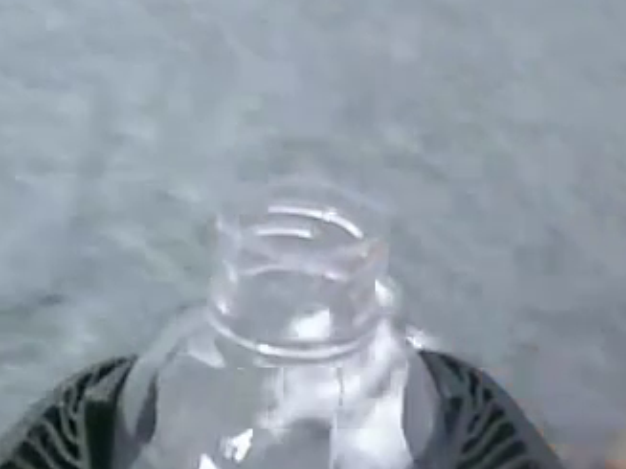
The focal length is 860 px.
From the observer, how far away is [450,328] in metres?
0.274

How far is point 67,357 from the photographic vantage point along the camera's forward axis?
251 mm

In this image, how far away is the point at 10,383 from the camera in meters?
0.246

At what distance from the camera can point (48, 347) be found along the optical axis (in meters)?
0.252

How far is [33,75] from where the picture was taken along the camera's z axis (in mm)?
298

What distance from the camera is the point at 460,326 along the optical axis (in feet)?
0.904

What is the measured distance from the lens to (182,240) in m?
0.275

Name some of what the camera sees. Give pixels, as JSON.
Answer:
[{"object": "uncapped bottle", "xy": [295, 274]}]

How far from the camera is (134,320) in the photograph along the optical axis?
0.851ft
